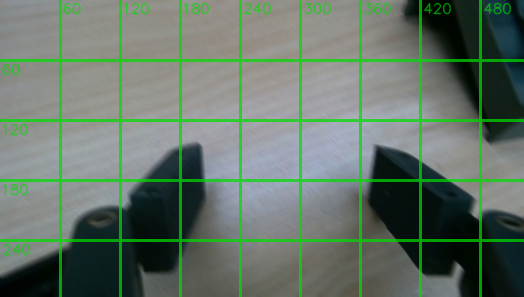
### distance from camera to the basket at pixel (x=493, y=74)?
approximately 4.7 inches

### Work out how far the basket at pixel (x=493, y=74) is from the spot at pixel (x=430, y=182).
approximately 3.5 inches

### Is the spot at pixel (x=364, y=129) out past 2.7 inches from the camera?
yes

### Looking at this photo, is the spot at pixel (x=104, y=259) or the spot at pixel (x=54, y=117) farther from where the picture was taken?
the spot at pixel (x=54, y=117)

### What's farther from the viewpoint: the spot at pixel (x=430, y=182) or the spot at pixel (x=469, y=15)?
the spot at pixel (x=469, y=15)

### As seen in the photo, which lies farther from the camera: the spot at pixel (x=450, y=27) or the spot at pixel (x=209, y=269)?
the spot at pixel (x=450, y=27)

